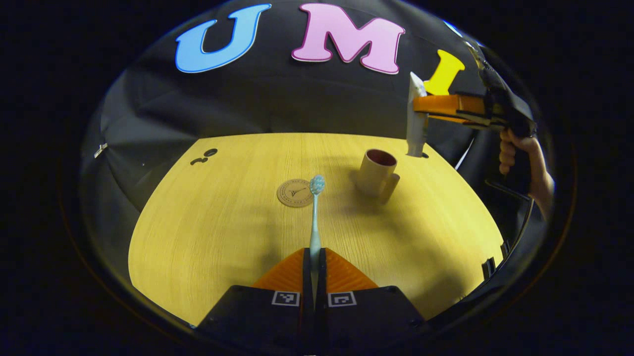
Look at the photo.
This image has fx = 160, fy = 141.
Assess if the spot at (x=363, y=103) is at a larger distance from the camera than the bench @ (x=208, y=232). yes
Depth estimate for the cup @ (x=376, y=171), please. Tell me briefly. The depth is 12.3 inches.
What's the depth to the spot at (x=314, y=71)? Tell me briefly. Roughly 14.8 inches from the viewpoint.
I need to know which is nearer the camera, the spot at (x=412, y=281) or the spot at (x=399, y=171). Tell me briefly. The spot at (x=412, y=281), I think.
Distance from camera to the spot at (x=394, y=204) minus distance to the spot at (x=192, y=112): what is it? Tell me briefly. Something like -2.4 inches.
